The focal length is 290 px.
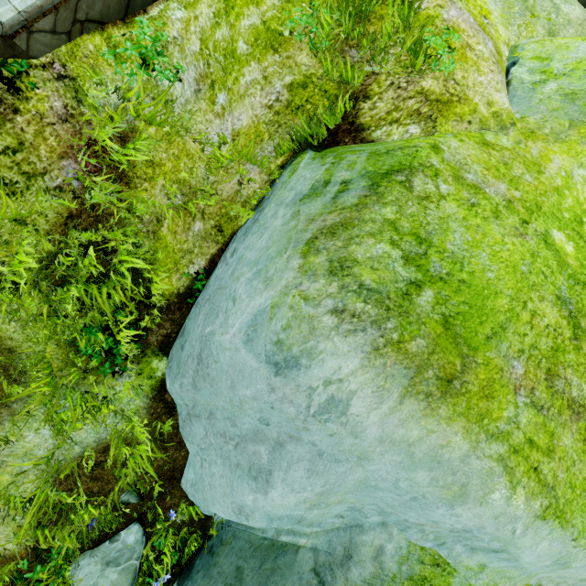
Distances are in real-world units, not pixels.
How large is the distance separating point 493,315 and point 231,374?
74.5 inches

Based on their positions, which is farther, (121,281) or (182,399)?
(182,399)

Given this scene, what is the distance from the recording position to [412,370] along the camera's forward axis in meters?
1.79

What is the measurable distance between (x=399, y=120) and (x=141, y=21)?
242 centimetres

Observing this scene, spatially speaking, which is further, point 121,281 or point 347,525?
point 121,281

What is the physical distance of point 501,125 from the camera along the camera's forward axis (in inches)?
115

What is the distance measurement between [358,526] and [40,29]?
4.21m

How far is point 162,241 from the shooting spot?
2877 mm

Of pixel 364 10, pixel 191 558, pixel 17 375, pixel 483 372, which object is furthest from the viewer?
pixel 191 558

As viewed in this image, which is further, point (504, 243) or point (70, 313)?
point (70, 313)

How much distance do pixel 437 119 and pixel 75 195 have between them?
333cm

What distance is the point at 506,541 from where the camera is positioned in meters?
1.79

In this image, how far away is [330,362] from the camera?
1.82 m

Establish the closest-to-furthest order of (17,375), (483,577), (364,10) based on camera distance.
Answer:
(483,577), (17,375), (364,10)

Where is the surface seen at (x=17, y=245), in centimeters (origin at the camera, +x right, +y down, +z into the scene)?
(-202, -35, 215)

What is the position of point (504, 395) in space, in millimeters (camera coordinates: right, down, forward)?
(1335, 643, 1845)

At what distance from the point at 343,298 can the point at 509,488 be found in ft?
4.81

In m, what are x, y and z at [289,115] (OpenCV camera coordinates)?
(-0.03, -1.76, 2.91)

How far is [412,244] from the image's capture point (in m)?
2.05

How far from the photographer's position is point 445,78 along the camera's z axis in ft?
9.47

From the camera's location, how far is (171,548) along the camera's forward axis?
316cm

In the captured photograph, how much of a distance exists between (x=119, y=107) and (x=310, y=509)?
332cm

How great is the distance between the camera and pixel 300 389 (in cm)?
188
